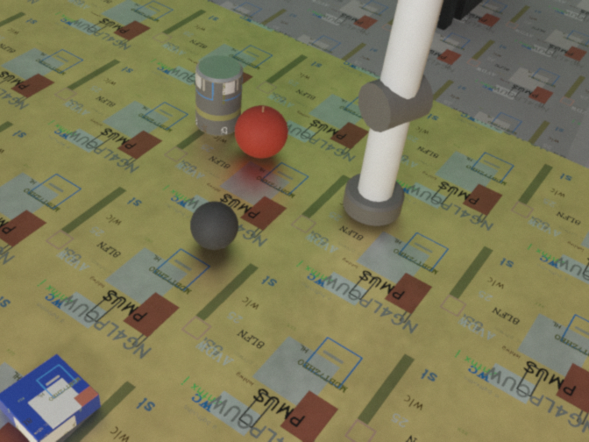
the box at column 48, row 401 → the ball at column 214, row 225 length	0.31 m
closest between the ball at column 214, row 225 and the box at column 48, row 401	The box
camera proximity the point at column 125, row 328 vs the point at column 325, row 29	The point at column 125, row 328
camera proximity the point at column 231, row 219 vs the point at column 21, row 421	The point at column 21, row 421
